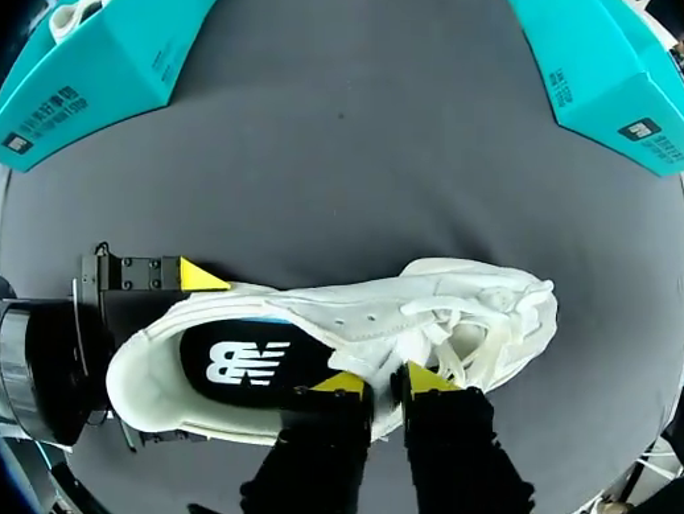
For the surface at (619,229) versus the dark insole near (243,361), the deeper object is the surface at (619,229).
Judging by eye, the surface at (341,268) is 204 millimeters from the camera.
Judging by eye, the surface at (411,266) is 200 millimeters from the camera.
The distance of the dark insole near (243,361) from the surface at (341,268) is about 96 millimeters.
